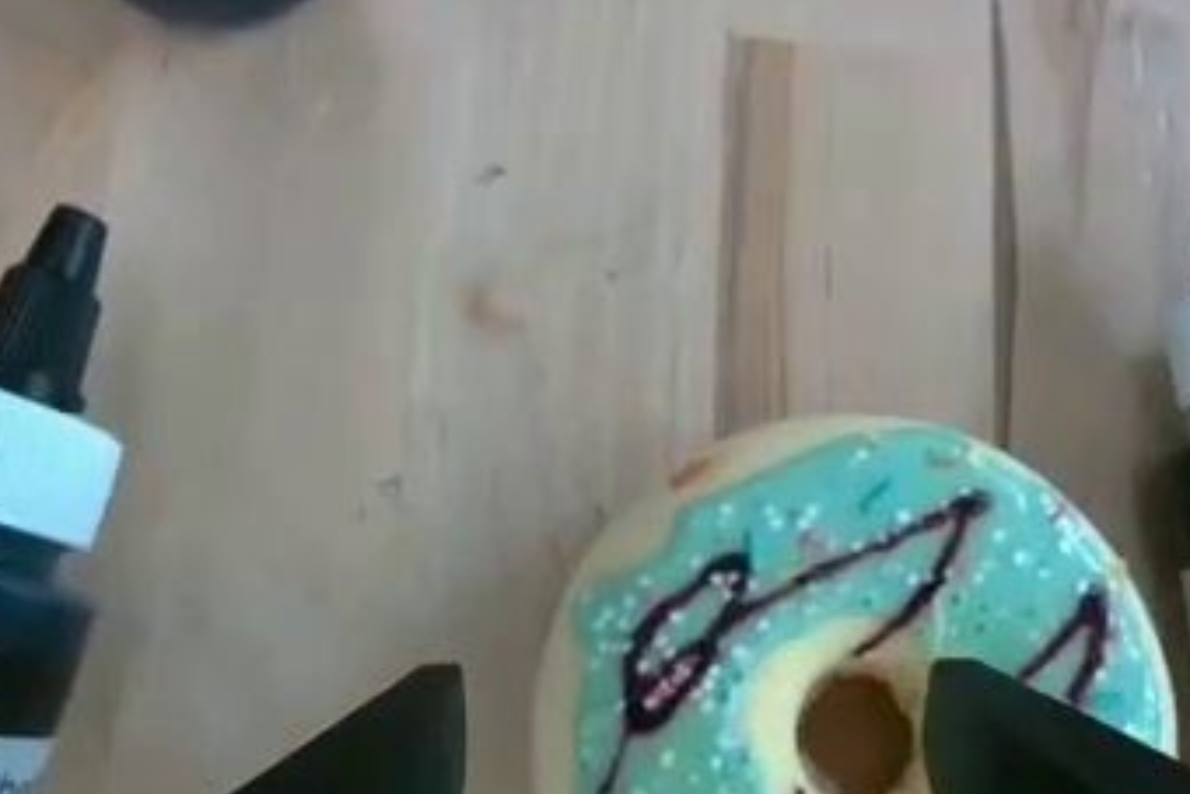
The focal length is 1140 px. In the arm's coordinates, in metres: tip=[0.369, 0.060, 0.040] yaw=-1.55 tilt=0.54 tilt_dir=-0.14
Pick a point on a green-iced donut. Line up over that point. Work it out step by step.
Green-iced donut: pixel (848, 750)
Where the gripper would land: (691, 723)
Error right in the image ~ 0.024 m
Error up in the image ~ -0.003 m
Image right, in the arm's axes = (cos(yaw), sin(yaw)) = (cos(-1.55), sin(-1.55)) = (0.021, -1.000)
Image up, in the arm's axes = (-sin(yaw), cos(yaw)) = (1.000, 0.021)
Move = error right * image right + error up * image up = 0.024 * (0.021, -1.000) + (-0.003) * (1.000, 0.021) = (-0.002, -0.024) m
Goal = tip + move = (0.369, 0.060) + (-0.002, -0.024) = (0.367, 0.036) m
Length of the move = sqrt((-0.002)**2 + (-0.024)**2) = 0.024 m
Lined up already (within 0.02 m)? 0.024 >= 0.02, so no
